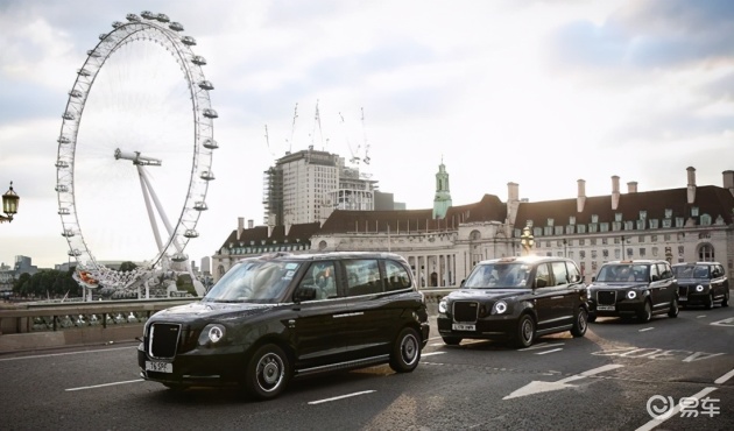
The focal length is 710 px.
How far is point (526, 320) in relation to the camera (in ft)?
55.6

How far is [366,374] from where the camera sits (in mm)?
12859

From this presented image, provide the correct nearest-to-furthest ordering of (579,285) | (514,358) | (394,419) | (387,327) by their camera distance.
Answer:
(394,419) < (387,327) < (514,358) < (579,285)

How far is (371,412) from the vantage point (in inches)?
366

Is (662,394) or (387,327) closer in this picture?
(662,394)

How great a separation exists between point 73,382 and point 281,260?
13.5 feet

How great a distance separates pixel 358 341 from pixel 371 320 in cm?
47

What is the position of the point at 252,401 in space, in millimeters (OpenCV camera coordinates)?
(-1637, 2650, 10070)

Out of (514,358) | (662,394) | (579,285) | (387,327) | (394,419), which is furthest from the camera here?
(579,285)

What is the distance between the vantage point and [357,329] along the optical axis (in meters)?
11.9

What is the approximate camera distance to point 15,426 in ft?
27.9

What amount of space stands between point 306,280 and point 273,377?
176cm

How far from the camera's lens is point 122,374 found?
12961 mm

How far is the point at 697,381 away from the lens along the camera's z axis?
11.7 metres

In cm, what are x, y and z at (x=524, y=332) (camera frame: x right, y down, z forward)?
(376, 279, 1683)

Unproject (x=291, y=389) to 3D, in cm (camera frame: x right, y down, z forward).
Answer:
(-119, 275, 1116)

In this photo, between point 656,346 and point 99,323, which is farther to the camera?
point 99,323

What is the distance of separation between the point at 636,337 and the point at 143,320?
1479cm

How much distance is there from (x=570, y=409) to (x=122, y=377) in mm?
7689

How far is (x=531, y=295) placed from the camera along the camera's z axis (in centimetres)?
1738

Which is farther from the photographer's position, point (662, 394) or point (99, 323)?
point (99, 323)

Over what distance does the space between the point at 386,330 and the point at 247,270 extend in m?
2.70

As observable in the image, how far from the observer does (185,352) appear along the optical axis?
386 inches
